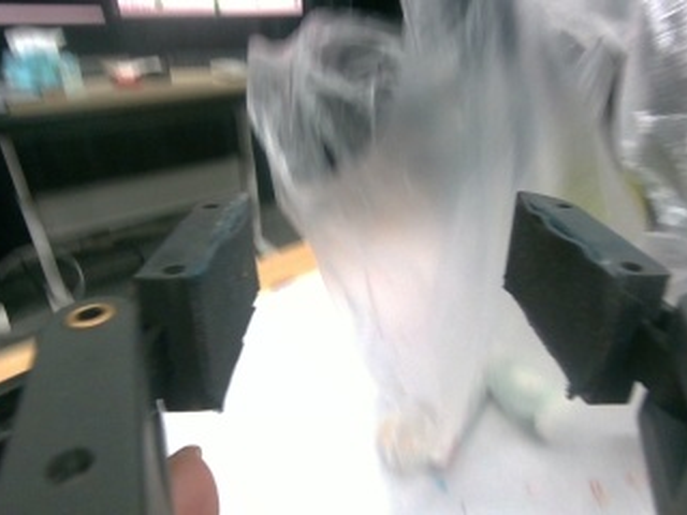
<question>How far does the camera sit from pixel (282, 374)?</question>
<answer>40.1 cm or so.</answer>
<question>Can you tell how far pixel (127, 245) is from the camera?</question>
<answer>It's roughly 198.5 cm from the lens.</answer>
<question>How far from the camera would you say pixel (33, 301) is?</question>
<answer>Around 159.7 cm.</answer>
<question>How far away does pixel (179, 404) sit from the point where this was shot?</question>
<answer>8.2 cm.</answer>
